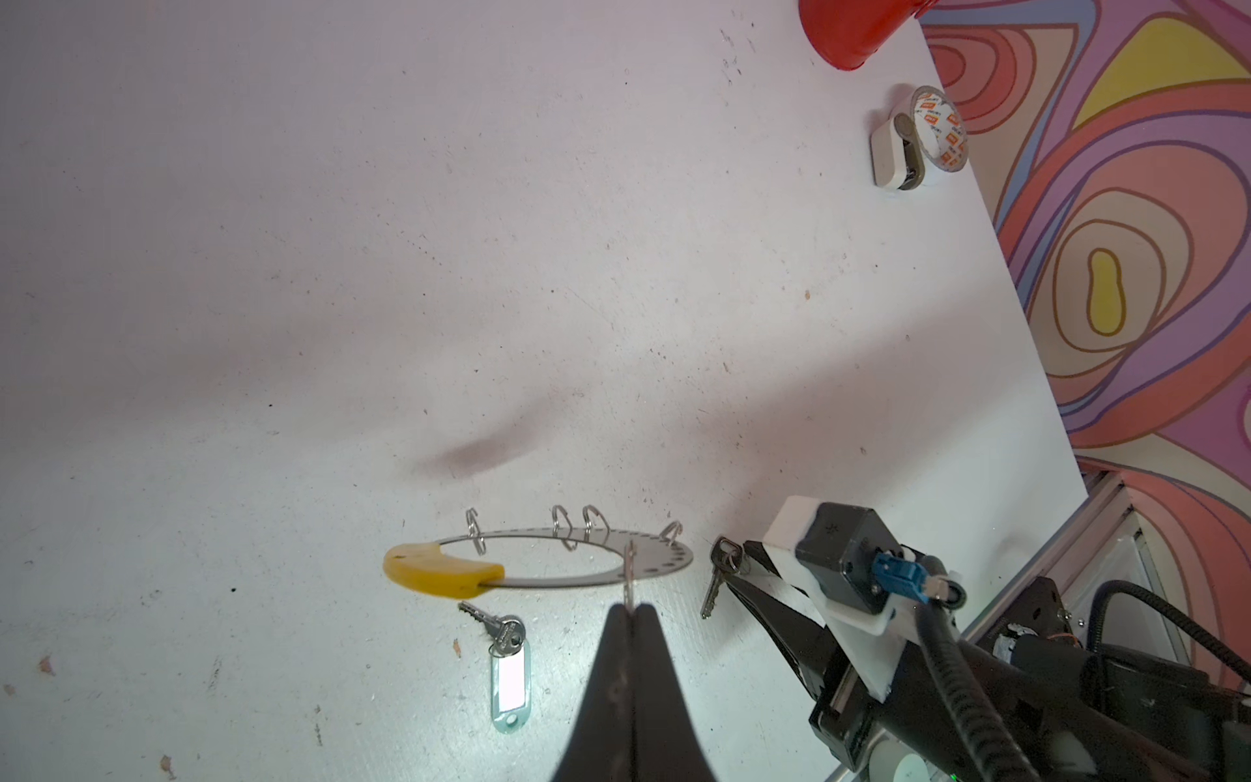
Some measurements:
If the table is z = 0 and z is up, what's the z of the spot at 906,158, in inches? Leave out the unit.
0.7
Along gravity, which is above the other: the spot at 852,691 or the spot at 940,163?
spot at 852,691
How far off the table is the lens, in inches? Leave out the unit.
11.0
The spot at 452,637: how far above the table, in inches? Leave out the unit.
0.0
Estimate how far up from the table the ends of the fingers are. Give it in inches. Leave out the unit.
7.3
